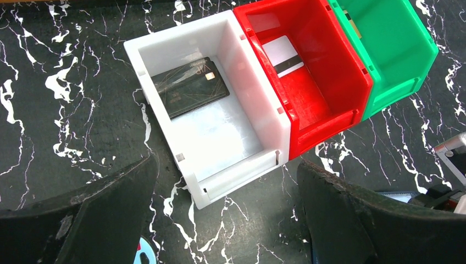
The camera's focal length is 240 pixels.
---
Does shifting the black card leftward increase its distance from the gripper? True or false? True
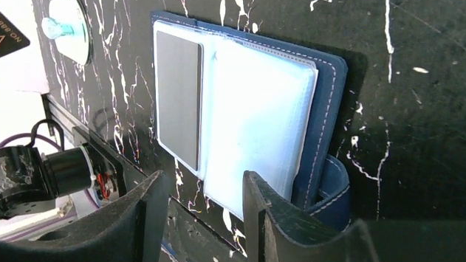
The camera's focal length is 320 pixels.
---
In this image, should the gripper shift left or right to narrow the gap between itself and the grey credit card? left
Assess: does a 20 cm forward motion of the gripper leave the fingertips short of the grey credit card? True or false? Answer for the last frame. False
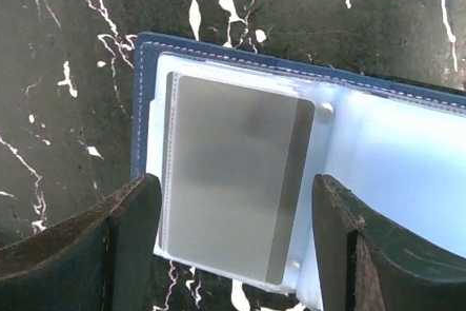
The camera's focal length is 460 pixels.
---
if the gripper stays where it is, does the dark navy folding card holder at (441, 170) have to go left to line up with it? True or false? True
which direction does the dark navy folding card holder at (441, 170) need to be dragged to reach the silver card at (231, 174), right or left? left
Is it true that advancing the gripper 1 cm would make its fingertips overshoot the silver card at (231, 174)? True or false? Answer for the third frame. False
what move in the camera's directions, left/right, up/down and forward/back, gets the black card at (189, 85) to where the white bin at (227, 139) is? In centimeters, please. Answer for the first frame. 4.8 to the right / 6.9 down / 0.3 forward
